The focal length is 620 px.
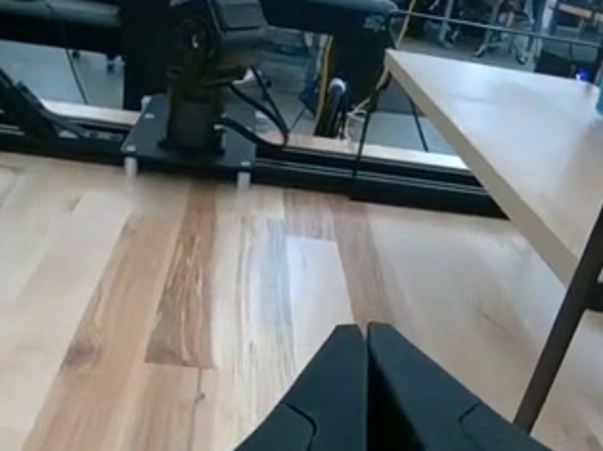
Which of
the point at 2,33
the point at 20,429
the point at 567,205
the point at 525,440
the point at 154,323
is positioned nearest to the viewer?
the point at 525,440

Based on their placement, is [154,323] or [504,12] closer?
[154,323]

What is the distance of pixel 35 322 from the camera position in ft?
1.22

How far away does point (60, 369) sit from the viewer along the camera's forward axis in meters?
0.34

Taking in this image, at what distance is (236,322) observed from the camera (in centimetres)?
40.5

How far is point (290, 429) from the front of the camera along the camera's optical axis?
0.07 m

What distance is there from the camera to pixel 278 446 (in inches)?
2.46

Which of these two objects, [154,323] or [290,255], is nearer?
[154,323]

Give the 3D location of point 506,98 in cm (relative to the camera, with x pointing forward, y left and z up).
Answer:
(44.5, -14.5, 9.0)

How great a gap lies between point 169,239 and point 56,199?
111 mm

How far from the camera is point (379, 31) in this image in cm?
102.9

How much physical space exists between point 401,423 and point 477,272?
47.2cm

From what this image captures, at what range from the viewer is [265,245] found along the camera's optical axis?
1.656 ft

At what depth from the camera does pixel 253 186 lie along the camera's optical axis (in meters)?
0.61

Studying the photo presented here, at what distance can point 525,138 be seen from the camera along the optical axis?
354mm

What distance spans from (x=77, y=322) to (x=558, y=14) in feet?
15.49

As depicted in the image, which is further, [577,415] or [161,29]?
[161,29]

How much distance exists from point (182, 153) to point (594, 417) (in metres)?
0.41

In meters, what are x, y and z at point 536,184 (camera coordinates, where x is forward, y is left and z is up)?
(0.283, -0.107, 0.018)

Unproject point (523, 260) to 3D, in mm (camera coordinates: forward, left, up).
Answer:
(556, -199, -32)

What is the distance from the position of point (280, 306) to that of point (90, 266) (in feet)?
0.45

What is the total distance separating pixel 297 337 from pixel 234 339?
4.2cm

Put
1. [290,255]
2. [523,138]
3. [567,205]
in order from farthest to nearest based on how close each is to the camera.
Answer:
[290,255]
[523,138]
[567,205]
